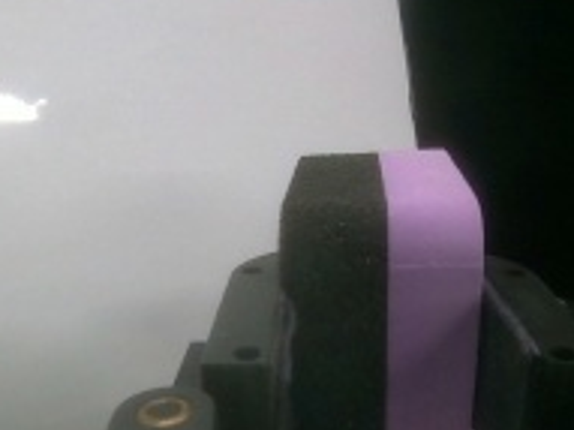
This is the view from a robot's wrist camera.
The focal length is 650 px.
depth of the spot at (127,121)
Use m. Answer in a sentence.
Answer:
In camera coordinates, the spot at (127,121) has a depth of 0.222m.
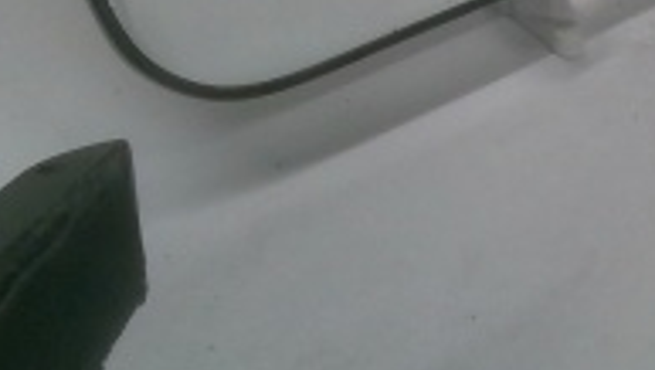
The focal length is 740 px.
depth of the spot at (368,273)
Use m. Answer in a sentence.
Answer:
In camera coordinates, the spot at (368,273) has a depth of 0.176m.
